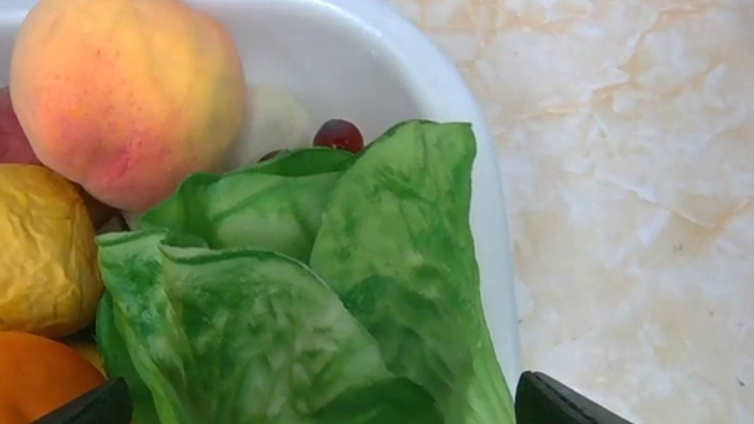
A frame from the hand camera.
### With pixel columns counted from the left edge, is the orange-pink peach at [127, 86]'s column minus the centre column negative or positive?
1: negative 2: positive
1: negative

### If the robot turned its wrist camera as little as possible so that the orange-pink peach just slipped out of view, would it turn right or left?
1: left 2: right
2: right

